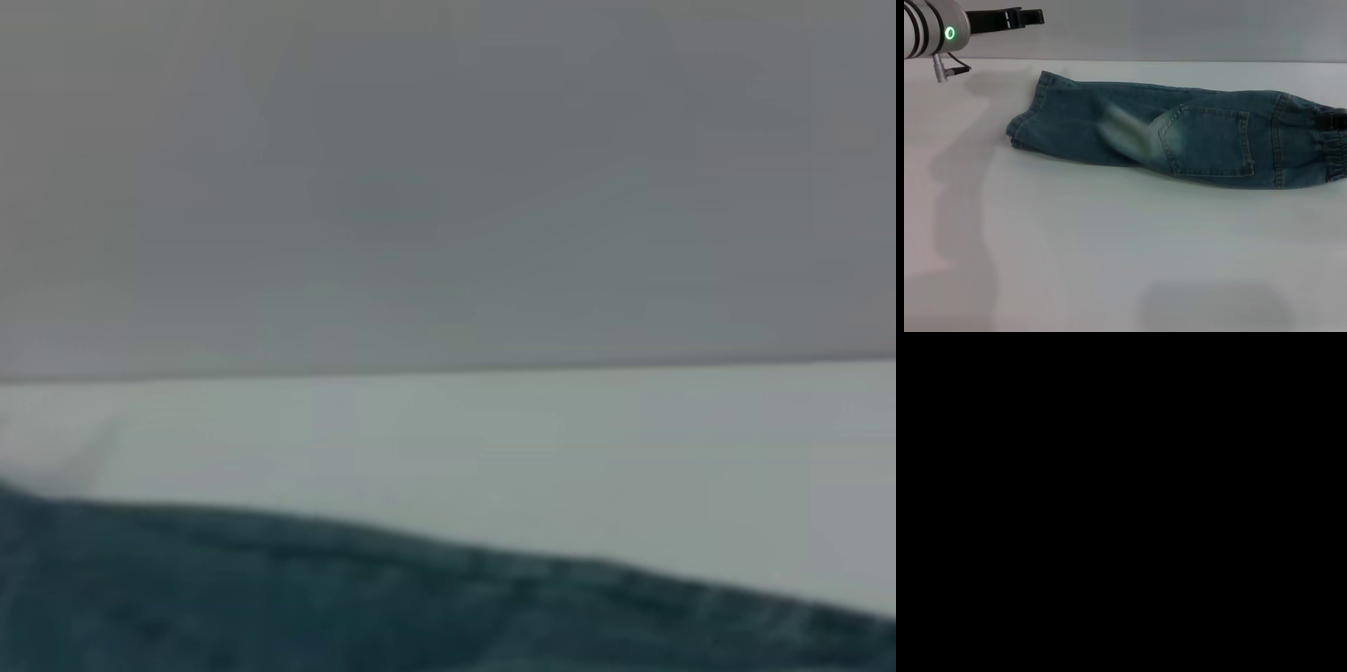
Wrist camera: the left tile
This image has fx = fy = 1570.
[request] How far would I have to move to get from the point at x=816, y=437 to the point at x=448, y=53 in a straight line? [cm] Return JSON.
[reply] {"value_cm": 13.6}
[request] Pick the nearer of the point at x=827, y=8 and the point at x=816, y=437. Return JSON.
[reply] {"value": "point at x=827, y=8"}
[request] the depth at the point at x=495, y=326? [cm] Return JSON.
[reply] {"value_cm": 46.5}
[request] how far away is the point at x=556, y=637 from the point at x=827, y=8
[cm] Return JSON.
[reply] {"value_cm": 16.3}
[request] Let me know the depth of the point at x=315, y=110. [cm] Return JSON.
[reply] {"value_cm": 42.0}
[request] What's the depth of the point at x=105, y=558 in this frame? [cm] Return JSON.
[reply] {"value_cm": 49.7}
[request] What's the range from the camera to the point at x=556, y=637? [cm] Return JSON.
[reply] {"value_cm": 39.0}
